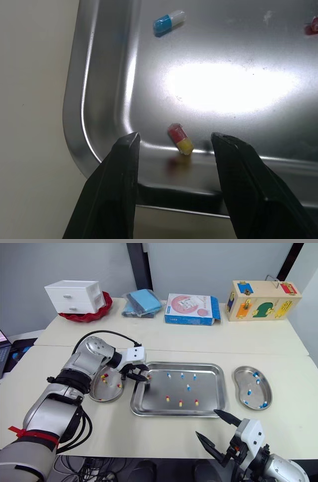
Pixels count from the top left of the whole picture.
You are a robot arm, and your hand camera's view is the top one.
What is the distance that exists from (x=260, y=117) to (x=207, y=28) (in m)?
0.066

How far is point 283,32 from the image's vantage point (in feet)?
0.401

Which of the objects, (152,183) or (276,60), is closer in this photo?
(152,183)

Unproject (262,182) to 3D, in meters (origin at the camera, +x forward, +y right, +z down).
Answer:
(0.061, 0.031, 0.019)

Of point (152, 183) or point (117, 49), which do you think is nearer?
point (152, 183)

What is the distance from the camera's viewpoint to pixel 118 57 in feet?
0.402

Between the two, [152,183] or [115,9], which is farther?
[115,9]

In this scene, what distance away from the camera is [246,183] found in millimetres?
65

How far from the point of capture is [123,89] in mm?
125

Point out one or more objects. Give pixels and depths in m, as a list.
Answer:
- red-yellow capsule (180, 138): 0.109 m

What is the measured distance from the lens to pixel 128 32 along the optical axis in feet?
0.420

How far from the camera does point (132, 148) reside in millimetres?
79

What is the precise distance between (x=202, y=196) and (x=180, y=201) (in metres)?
0.010

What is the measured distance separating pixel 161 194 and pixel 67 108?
0.064m

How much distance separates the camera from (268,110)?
0.115 m

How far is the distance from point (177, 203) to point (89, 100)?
0.067 metres

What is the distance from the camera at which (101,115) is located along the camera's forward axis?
110 mm

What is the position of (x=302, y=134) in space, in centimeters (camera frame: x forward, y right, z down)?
(11.2, 8.1, 0.8)
